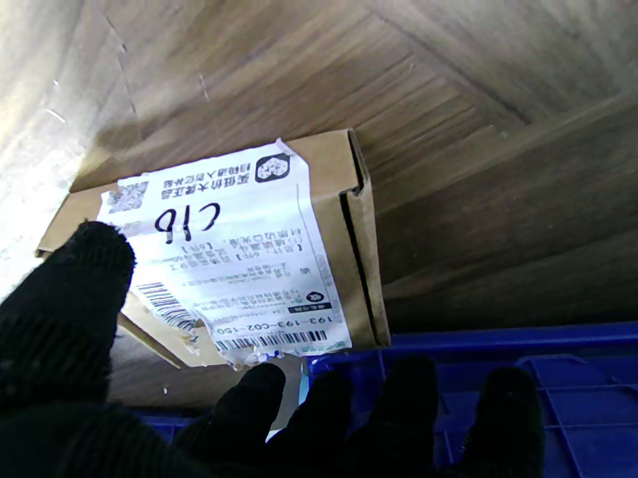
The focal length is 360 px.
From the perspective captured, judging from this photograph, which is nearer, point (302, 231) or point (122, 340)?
point (302, 231)

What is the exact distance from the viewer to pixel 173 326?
0.426 feet

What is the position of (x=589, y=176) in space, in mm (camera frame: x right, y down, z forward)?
(98, -23, 138)

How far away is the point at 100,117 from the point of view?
11.2 cm

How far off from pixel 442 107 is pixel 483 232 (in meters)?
0.068

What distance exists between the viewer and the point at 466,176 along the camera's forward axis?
136 millimetres

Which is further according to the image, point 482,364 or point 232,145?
point 482,364

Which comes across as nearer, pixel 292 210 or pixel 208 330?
pixel 292 210

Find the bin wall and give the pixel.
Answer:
[586, 398]

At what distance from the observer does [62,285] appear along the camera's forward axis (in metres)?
0.067

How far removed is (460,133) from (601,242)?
0.324 ft

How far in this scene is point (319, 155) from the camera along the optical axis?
0.362ft

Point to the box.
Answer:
(260,233)

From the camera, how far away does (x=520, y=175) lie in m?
0.137

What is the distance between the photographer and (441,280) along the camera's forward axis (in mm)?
188

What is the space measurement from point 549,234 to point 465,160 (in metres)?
0.063

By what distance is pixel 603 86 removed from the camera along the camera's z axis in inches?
4.39

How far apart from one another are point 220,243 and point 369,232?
0.044 metres

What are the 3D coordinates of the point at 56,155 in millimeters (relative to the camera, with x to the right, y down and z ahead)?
(-92, -30, 122)
